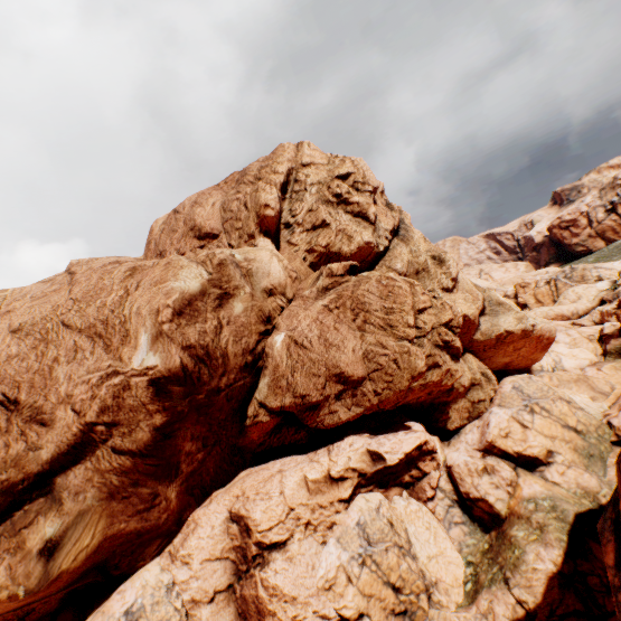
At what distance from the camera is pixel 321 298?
2368 cm

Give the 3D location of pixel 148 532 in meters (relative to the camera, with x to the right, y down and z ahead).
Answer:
(-7.80, 10.58, 17.30)

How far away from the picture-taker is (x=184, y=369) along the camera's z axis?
1676 cm

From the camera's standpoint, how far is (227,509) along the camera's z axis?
19470 millimetres

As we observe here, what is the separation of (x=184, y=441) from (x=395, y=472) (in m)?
13.2

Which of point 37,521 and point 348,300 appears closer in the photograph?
point 37,521

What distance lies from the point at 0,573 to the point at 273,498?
11.2 m

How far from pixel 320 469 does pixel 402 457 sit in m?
5.11

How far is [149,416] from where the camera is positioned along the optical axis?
51.7 ft

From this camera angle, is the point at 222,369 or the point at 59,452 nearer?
the point at 59,452

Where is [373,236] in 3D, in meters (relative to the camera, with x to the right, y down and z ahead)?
(4.80, -5.74, 27.55)

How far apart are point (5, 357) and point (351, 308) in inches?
694

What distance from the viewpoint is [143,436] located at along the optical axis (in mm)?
15752

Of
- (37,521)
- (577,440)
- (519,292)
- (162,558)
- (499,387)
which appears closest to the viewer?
(37,521)

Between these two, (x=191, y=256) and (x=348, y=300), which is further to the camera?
(x=348, y=300)

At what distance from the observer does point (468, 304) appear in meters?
25.9

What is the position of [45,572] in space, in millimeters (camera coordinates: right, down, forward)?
(-10456, 10278, 14171)

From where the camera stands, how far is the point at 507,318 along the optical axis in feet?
87.2

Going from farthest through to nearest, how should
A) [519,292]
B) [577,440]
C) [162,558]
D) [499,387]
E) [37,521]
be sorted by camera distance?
[519,292] > [499,387] > [577,440] > [162,558] > [37,521]

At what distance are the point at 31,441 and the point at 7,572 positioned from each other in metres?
4.77

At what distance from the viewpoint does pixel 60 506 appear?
1477 cm

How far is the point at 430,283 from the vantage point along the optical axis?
85.7ft

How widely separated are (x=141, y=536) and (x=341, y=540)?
10054mm
